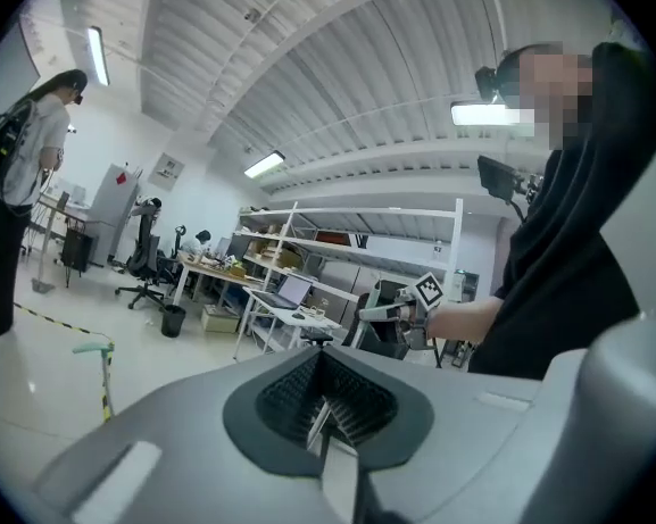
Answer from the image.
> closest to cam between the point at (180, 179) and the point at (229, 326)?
the point at (229, 326)
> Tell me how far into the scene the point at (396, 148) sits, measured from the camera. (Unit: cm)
about 202cm
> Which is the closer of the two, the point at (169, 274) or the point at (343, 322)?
the point at (169, 274)
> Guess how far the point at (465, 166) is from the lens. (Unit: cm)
about 186cm
